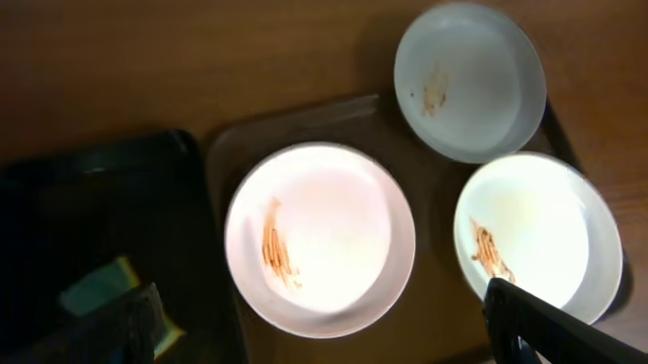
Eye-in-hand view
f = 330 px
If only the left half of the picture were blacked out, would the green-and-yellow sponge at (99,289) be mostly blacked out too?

Yes.

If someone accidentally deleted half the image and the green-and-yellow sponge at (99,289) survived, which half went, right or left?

Right.

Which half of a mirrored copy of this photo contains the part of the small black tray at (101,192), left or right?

Right.

